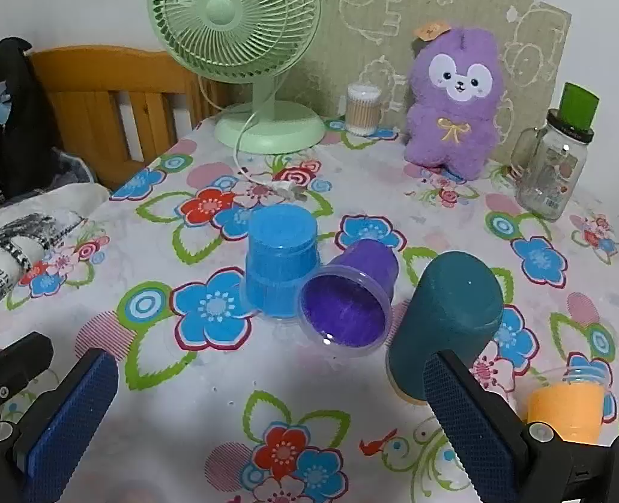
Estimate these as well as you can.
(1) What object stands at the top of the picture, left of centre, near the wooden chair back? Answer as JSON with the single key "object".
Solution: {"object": "fan"}
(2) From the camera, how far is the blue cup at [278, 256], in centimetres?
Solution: 26.6 cm.
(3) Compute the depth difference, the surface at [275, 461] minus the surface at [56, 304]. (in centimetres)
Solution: Roughly -7.4 cm.
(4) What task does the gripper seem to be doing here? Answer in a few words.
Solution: Picking up or stacking cups
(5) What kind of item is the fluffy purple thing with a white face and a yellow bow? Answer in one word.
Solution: Toy
